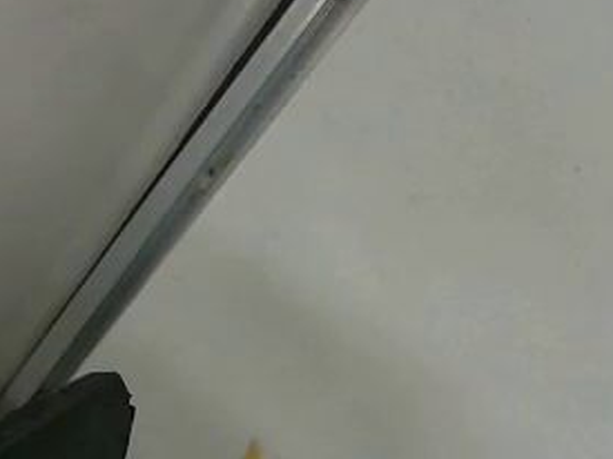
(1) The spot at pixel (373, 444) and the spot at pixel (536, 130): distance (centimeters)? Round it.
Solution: I'd say 11 cm.
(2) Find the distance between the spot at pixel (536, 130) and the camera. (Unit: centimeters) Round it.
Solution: Approximately 26 cm.
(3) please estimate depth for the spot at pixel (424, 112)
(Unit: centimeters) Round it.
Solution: Depth: 27 cm.
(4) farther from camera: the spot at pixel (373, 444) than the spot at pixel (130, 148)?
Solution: no
